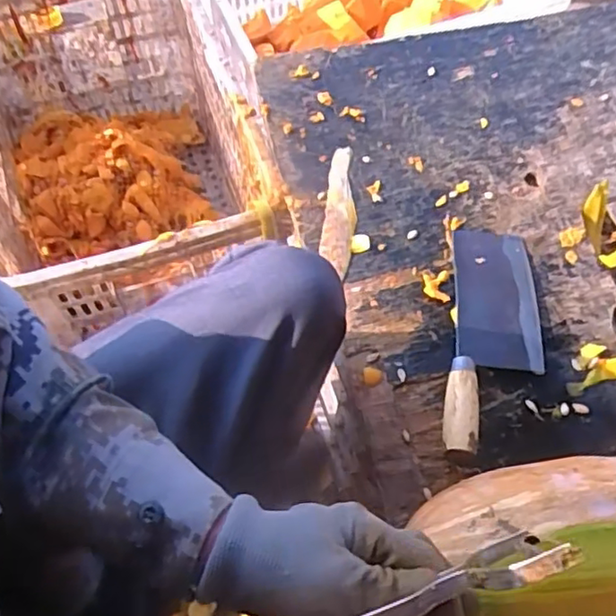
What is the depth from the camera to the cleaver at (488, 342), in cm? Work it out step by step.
Edges: (485, 231), (474, 455)
Real size across the line of sight ≈ 21.9 cm
Size in pixels = √((485 - 474)² + (455 - 231)²) = 224 px
Focal length ≈ 610 px
Distance = focal length × real size / size in pixels = 610 × 21.9 / 224 = 59.6 cm
